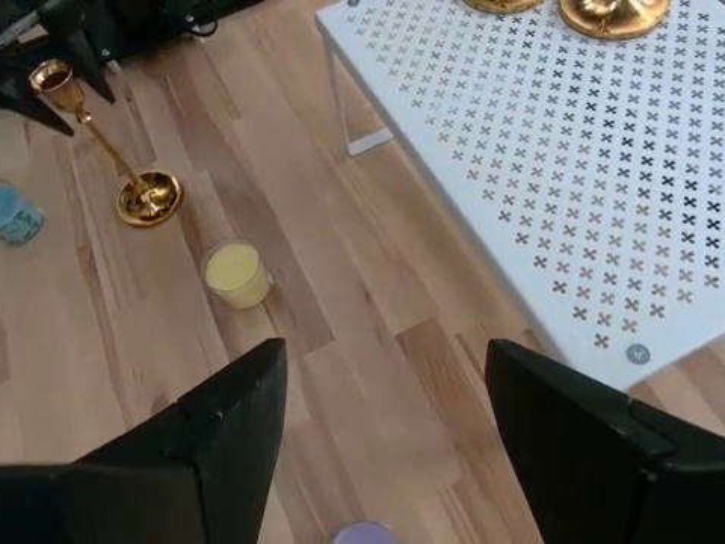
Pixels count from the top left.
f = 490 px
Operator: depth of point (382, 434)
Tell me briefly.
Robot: The camera is 372 mm from point (382, 434).
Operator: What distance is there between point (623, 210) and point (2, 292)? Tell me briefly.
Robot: ~525 mm
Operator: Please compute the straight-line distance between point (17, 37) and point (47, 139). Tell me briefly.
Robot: I'd say 191 mm.
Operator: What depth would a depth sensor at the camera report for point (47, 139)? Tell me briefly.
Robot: Around 544 mm.
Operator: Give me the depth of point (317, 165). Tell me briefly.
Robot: Depth: 492 mm.
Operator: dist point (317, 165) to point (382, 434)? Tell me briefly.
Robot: I'd say 267 mm.
